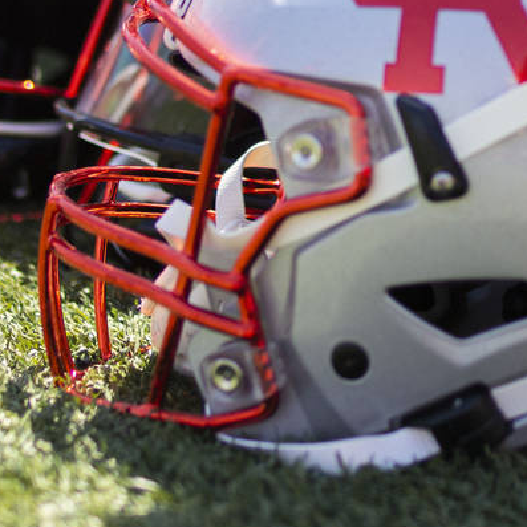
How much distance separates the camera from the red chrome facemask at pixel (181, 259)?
In camera coordinates, the red chrome facemask at pixel (181, 259) has a depth of 0.771 m.

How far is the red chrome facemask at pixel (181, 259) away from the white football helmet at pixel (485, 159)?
In the real scene, the red chrome facemask at pixel (181, 259) and the white football helmet at pixel (485, 159) are separated by 0.115 m, point to point.

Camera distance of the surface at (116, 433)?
In camera coordinates, the surface at (116, 433) has a depth of 0.797 m.

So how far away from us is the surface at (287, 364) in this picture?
The surface at (287, 364) sits 0.781 m from the camera.

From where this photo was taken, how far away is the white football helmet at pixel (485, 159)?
The distance from the camera to the white football helmet at pixel (485, 159) is 0.745 m.

